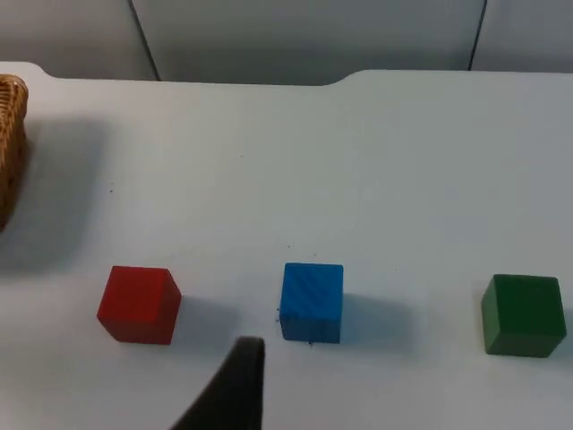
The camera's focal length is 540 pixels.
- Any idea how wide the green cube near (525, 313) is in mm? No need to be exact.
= 63
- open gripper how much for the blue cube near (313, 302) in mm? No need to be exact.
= 49
